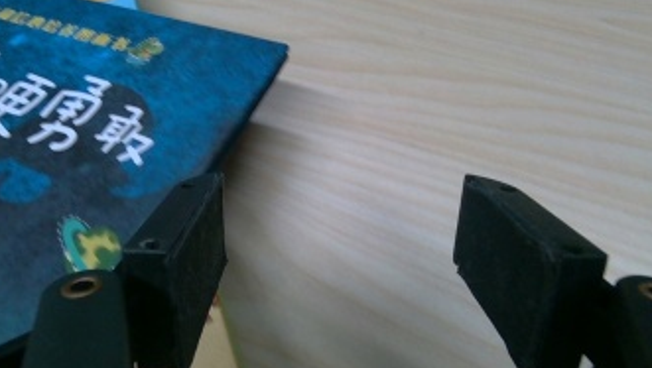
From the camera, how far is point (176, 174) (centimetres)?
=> approximately 12.7 centimetres
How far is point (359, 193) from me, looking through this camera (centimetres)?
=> approximately 17.1 centimetres
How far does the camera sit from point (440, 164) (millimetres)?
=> approximately 176 millimetres
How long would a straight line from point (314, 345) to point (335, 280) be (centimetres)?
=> approximately 2.3 centimetres
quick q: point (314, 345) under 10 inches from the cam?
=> yes
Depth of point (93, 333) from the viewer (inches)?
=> approximately 2.1 inches
